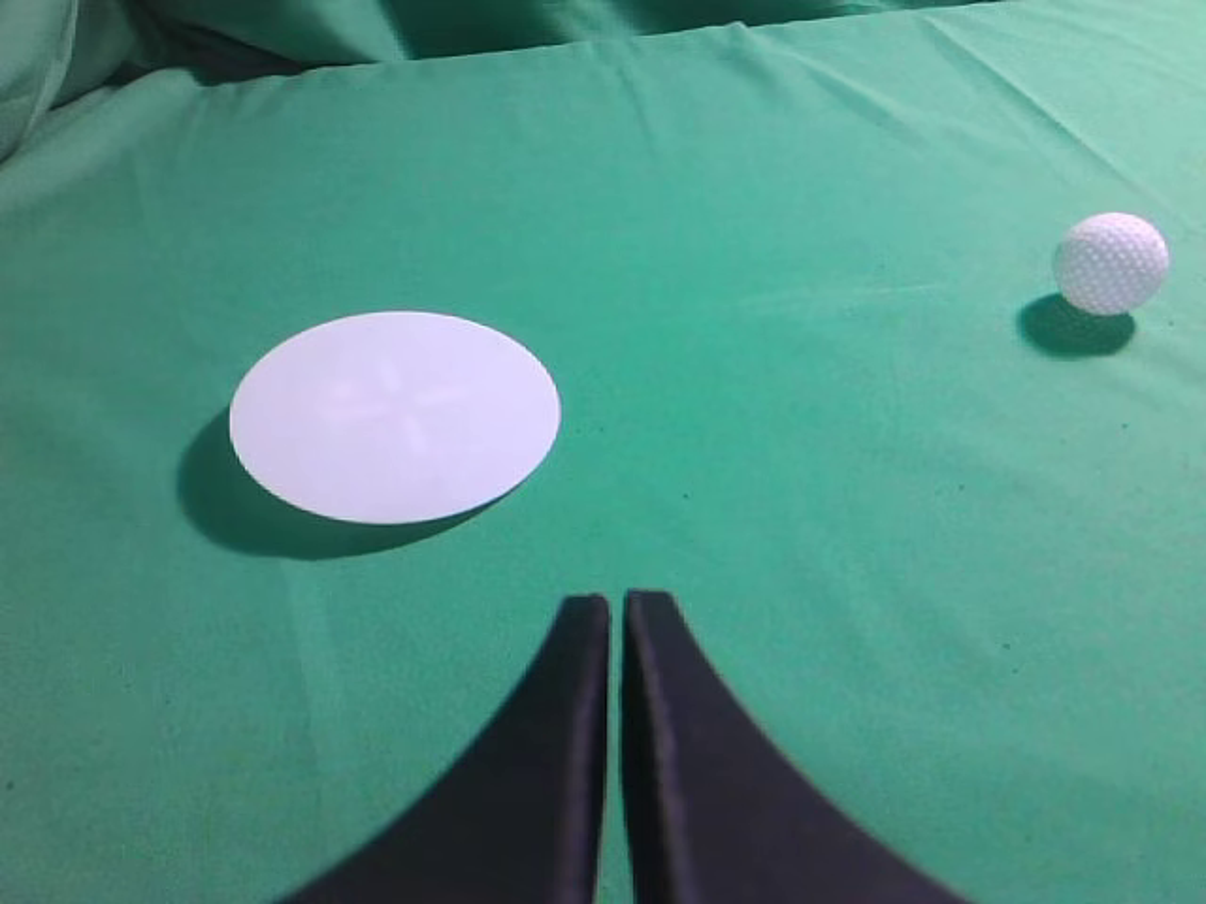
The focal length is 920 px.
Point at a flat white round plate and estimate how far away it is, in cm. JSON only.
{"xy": [392, 417], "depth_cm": 34.2}
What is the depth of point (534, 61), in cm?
64.3
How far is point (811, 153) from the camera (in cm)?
51.0
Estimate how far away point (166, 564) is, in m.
0.30
